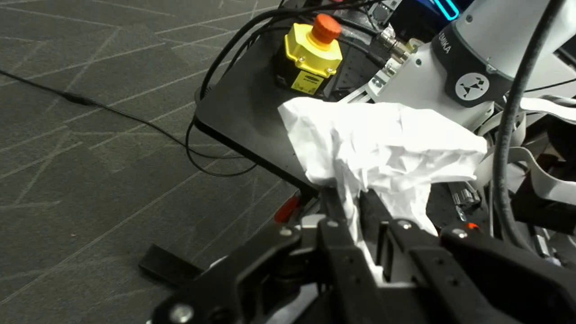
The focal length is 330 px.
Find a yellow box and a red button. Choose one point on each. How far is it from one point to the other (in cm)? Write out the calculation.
Yellow box: at (314, 58), depth ~ 45.5 cm
Red button: at (326, 27), depth ~ 43.7 cm
Gap across the image ~ 3.8 cm
Depth gap = 45.5 - 43.7 = 1.8 cm
Straight-line distance = sqrt(gap across the image**2 + depth gap**2) = sqrt(3.8**2 + 1.8**2) = 4.2 cm
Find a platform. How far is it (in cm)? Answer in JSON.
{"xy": [252, 126], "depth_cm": 41.6}
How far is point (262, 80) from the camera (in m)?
0.48
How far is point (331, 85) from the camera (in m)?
0.51
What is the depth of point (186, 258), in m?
1.03
